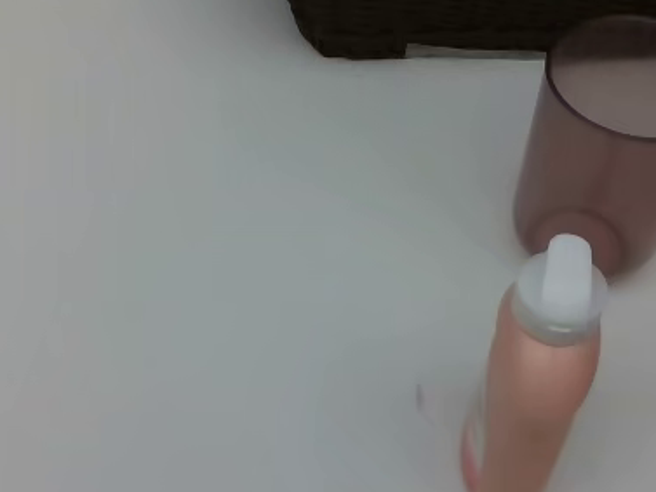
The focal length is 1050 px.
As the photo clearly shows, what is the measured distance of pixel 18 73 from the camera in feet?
1.734

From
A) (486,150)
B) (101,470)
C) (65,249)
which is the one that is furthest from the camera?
(486,150)

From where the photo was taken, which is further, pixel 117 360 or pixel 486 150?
pixel 486 150

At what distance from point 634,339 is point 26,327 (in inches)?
10.00

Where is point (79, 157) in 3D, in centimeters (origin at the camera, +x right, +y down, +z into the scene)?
(-11.6, -4.1, 49.6)

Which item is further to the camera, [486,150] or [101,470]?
[486,150]

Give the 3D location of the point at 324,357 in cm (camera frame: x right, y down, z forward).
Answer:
(-0.1, 4.6, 43.4)

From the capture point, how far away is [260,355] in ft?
1.423

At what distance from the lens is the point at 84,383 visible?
42.2cm

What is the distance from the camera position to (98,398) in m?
0.418

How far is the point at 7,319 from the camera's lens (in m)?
0.439

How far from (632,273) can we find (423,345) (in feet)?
0.337

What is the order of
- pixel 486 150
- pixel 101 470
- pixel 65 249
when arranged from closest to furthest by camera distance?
pixel 101 470, pixel 65 249, pixel 486 150

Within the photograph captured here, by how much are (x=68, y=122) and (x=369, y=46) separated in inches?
6.02

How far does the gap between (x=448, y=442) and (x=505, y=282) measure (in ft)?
0.277

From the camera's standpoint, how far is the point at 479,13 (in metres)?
0.515

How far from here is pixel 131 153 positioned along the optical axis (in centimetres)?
49.9

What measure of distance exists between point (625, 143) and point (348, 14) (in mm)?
178

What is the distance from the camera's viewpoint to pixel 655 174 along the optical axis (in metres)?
0.394

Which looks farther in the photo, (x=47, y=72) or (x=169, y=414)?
(x=47, y=72)

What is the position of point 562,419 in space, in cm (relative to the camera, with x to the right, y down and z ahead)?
(7.6, 5.6, 34.0)

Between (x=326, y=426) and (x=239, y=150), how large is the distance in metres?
0.153

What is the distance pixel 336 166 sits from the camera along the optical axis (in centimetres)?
50.0
